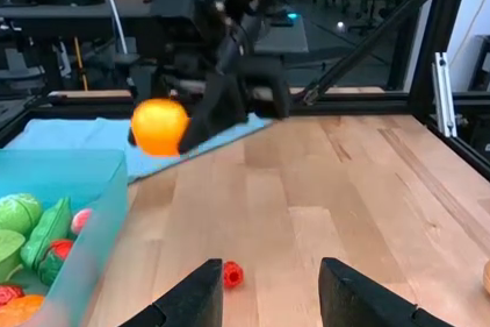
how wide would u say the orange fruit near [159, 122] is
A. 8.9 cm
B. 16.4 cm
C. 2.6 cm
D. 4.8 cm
D
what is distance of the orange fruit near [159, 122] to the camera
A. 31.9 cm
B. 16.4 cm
A
